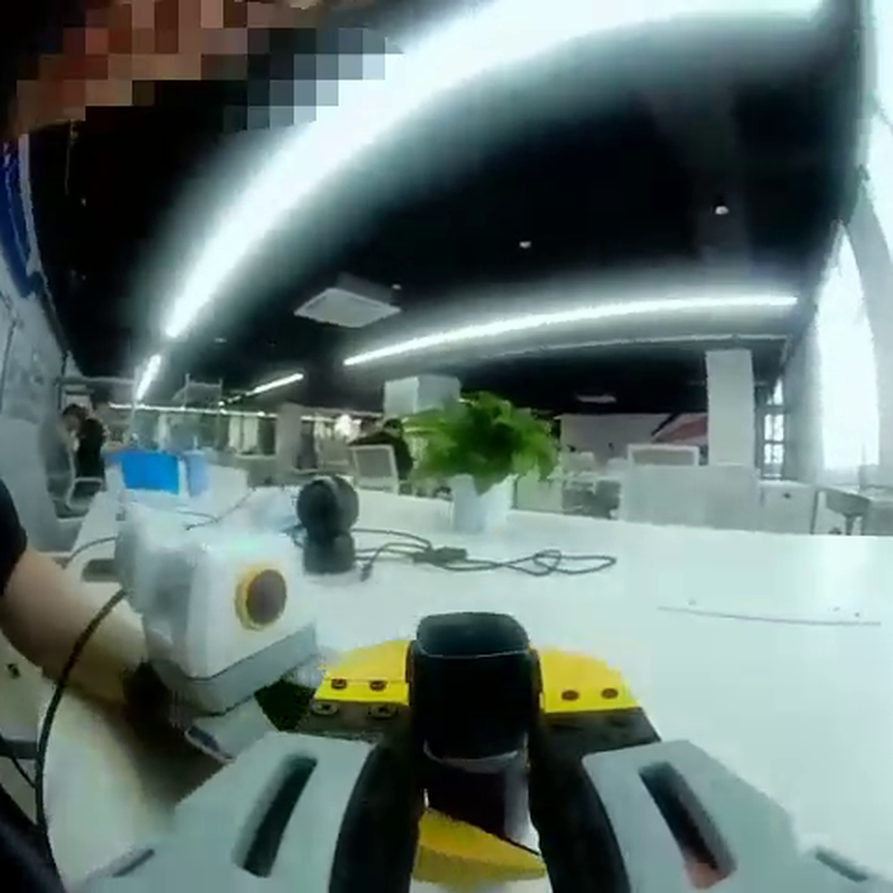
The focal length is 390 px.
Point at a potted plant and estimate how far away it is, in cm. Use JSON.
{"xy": [482, 441], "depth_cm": 84.8}
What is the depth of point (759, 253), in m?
2.47
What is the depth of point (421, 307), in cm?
405.6
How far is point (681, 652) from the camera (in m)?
0.31
